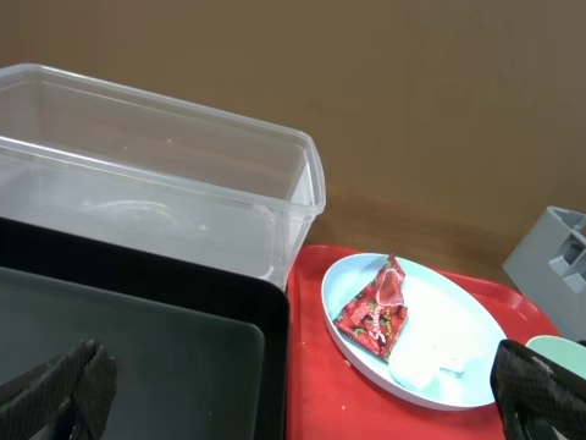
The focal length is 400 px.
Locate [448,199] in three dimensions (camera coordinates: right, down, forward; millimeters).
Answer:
(259, -33, 651)

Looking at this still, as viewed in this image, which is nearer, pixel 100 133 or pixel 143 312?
pixel 143 312

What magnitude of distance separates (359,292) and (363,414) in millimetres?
118

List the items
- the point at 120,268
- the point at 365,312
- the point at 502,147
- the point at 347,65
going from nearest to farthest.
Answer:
the point at 120,268 → the point at 365,312 → the point at 347,65 → the point at 502,147

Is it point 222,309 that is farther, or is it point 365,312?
point 365,312

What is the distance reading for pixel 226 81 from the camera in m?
0.56

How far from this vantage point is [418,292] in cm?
42.1

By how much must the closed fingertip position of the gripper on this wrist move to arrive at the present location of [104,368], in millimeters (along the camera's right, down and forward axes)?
(-46, 1, -2)

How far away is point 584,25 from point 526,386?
2.088ft

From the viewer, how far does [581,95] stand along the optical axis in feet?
1.86

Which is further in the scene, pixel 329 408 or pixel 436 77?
pixel 436 77

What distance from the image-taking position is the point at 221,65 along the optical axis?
0.55 m

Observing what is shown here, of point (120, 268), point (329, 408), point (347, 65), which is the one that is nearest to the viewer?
point (329, 408)

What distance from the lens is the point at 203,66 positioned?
21.48 inches

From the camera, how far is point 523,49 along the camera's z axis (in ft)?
1.76

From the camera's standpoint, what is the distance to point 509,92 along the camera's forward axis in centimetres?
56.5

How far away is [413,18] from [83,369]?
1.849ft

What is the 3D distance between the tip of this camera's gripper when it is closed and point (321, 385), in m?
0.22

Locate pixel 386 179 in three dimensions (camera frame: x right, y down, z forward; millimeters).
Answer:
(150, -65, 631)

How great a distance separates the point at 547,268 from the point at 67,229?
51.6 centimetres

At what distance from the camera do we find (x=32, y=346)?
10.12 inches

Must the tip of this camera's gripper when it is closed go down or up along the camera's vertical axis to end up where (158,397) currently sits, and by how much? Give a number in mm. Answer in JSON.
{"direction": "down", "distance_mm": 79}

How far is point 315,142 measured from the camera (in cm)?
59.9

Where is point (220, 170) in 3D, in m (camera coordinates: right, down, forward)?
(-0.077, -0.052, 0.424)

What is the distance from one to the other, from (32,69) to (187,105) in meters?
0.15

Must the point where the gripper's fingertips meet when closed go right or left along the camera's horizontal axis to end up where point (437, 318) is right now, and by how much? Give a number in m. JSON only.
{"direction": "right", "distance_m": 0.145}

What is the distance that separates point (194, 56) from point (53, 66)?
19.3cm
